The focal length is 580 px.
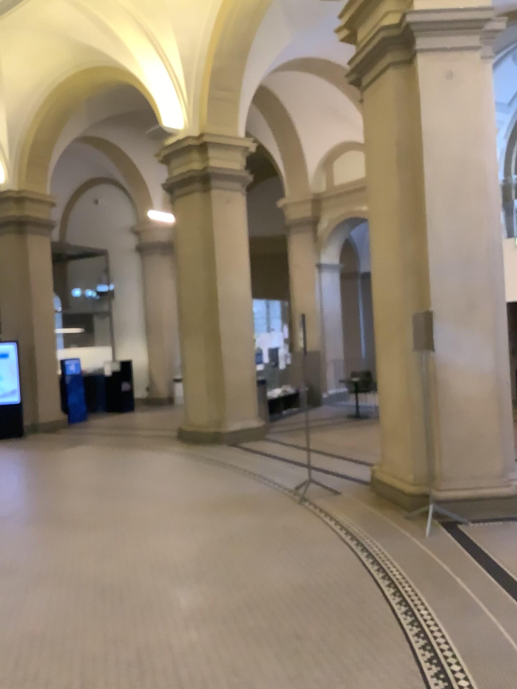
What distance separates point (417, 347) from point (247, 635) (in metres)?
2.66

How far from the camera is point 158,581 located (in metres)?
3.81

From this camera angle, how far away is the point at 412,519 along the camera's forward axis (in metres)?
4.75

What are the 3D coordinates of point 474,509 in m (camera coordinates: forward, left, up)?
(4.86, -1.82, -1.44)

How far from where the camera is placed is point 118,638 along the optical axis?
3137mm

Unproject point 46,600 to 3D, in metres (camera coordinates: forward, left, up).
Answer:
(3.63, 1.33, -1.65)

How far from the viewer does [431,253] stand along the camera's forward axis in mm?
4938

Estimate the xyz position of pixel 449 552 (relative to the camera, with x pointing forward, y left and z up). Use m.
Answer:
(4.06, -1.35, -1.51)

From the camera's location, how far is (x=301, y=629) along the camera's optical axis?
3.11 meters

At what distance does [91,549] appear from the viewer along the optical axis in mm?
4434

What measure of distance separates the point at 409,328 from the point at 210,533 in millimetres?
2352

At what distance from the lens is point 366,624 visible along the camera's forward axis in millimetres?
3133

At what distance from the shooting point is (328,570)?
384cm

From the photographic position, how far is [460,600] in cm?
335
